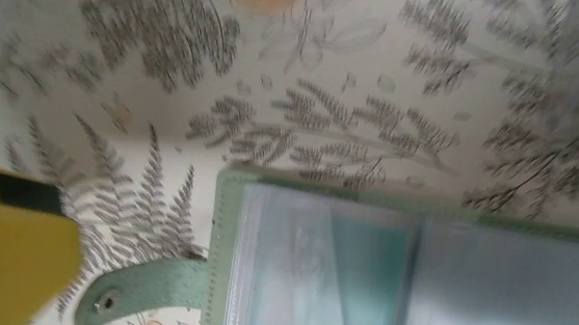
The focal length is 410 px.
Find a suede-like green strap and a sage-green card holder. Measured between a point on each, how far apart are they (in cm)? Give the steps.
Suede-like green strap: pixel (122, 293), depth ~ 14.8 cm
Sage-green card holder: pixel (337, 293), depth ~ 15.7 cm
Difference across the image ~ 7.9 cm
Depth difference = 15.7 - 14.8 = 0.9 cm
Straight-line distance = sqrt(difference across the image**2 + depth difference**2) = sqrt(7.9**2 + 0.9**2) = 8.0 cm
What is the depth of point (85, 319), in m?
0.14
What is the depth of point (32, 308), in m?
0.09
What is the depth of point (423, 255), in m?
0.15
